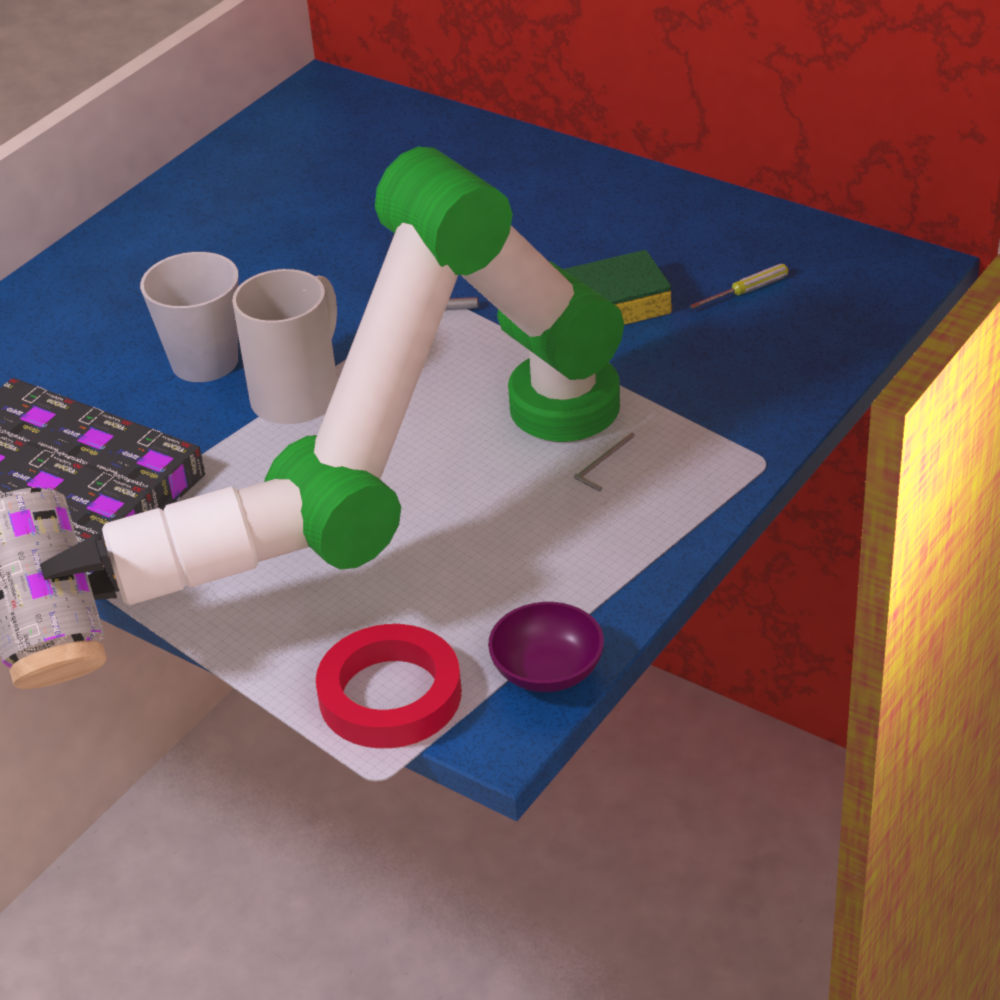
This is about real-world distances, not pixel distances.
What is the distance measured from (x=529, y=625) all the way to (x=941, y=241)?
674mm

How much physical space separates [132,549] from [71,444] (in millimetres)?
284

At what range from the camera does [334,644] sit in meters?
1.66

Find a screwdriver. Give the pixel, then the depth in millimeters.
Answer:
[749,283], 2019 millimeters

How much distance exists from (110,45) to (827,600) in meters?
2.26

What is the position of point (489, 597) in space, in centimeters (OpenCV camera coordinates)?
(-0.9, 8.1, 172.0)

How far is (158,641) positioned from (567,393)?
16.65 inches

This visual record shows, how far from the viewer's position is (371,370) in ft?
5.38

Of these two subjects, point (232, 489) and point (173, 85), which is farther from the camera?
point (173, 85)

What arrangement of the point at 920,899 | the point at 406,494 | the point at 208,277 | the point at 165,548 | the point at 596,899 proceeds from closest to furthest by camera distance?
the point at 920,899 < the point at 165,548 < the point at 406,494 < the point at 208,277 < the point at 596,899

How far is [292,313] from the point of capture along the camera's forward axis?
192.7 centimetres

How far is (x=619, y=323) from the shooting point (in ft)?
5.98

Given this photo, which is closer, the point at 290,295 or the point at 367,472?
the point at 367,472

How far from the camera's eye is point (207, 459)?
6.166ft

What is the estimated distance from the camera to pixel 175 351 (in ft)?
6.39

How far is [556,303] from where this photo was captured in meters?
1.78

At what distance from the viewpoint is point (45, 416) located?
1886 mm

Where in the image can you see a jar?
[38,607]

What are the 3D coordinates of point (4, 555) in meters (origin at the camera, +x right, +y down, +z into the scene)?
(-0.378, 0.042, 1.588)
